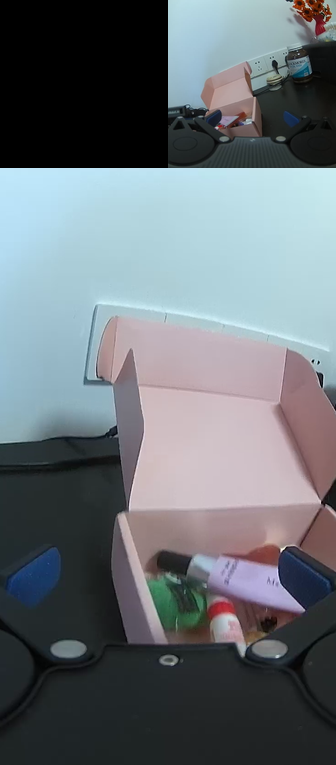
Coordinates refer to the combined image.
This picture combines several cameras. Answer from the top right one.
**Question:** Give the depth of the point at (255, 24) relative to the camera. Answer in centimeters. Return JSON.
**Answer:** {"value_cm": 47}

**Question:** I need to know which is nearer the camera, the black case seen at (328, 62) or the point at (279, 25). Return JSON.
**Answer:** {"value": "black case seen at (328, 62)"}

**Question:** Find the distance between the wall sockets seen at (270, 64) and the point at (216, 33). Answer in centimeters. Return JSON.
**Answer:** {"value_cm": 35}

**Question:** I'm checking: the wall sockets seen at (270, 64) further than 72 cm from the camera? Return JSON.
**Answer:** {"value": false}

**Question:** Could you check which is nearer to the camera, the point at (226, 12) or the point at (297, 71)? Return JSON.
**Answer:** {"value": "point at (297, 71)"}

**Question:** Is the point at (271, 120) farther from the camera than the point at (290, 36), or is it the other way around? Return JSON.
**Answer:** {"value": "point at (290, 36)"}

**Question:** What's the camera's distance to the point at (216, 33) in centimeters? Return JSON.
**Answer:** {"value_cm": 46}

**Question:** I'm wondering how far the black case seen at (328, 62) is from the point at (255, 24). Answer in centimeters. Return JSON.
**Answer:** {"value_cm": 42}

